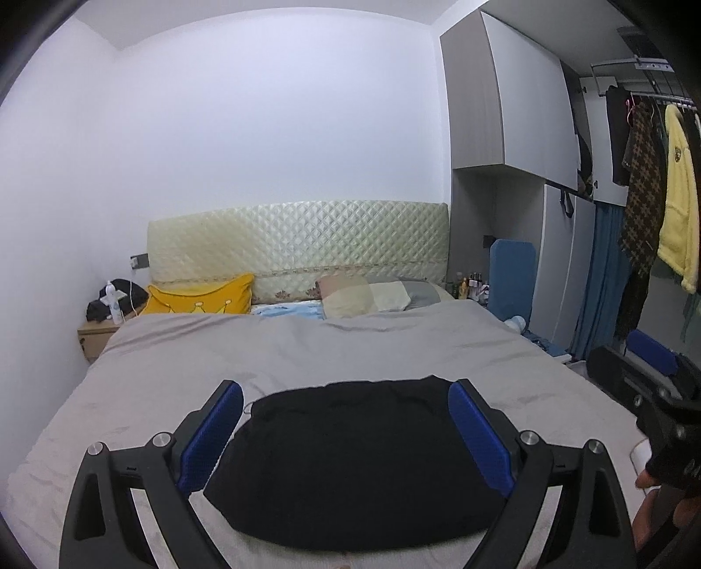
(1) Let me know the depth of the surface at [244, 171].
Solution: roughly 1.24 m
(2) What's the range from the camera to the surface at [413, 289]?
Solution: roughly 1.28 m
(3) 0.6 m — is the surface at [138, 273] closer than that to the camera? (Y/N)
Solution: N
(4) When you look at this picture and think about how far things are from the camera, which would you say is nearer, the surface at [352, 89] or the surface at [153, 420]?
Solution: the surface at [153, 420]
